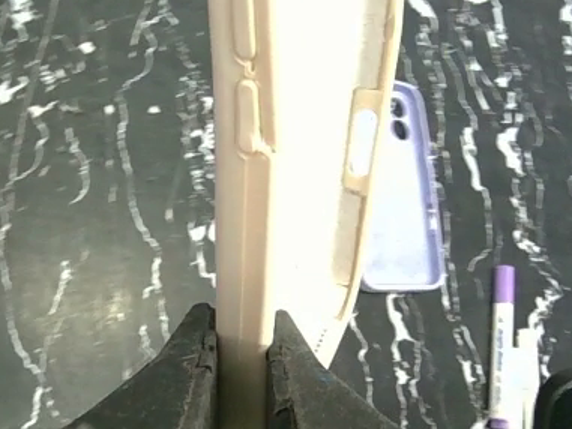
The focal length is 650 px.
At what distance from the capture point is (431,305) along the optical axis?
0.459 metres

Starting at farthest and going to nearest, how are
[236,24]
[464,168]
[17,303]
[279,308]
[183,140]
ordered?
[464,168] → [183,140] → [17,303] → [279,308] → [236,24]

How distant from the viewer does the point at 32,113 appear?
0.325m

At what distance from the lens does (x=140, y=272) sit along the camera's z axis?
0.339 meters

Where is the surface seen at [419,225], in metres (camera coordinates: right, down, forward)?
(0.094, 0.009, 0.466)

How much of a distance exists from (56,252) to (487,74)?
0.398 metres

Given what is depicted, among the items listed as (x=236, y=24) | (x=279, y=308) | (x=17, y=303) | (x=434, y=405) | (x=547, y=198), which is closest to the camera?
(x=236, y=24)

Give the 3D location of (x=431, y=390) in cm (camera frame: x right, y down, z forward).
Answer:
(9.8, 12.0, 44.0)

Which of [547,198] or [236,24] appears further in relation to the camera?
[547,198]

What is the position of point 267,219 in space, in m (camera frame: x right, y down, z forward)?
(-0.003, 0.001, 0.105)

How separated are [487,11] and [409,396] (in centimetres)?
34.9

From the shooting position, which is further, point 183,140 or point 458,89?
point 458,89

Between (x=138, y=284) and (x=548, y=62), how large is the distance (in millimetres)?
467

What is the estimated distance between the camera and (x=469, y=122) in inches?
20.93

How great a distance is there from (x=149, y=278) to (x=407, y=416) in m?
0.198

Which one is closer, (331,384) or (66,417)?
(331,384)

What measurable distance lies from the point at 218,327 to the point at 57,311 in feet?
0.707

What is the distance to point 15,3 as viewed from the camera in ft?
1.095

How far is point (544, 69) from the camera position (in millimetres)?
615

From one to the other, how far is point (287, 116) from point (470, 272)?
16.52 inches

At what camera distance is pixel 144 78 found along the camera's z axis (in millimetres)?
368

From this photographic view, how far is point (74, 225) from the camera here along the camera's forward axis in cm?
32.3

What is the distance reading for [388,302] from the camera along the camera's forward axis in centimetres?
43.5
